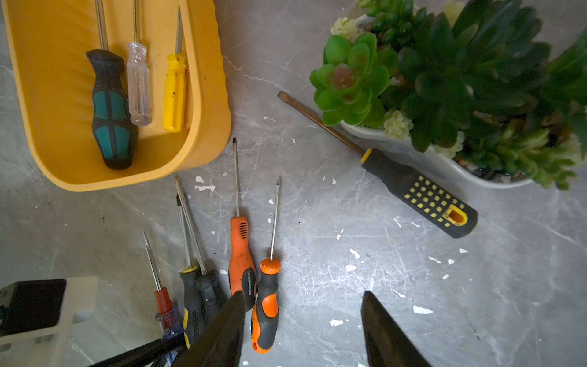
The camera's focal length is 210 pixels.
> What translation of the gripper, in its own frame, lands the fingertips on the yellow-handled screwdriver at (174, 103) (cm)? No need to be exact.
left by 12, up by 6, forward by 15
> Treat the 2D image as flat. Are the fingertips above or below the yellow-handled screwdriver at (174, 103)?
below
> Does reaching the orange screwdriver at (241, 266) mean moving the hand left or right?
left
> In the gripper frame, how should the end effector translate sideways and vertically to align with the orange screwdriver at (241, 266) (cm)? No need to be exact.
left by 5, down by 7
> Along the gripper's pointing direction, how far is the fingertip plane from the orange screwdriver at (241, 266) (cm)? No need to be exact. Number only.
8
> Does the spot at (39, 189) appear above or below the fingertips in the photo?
above
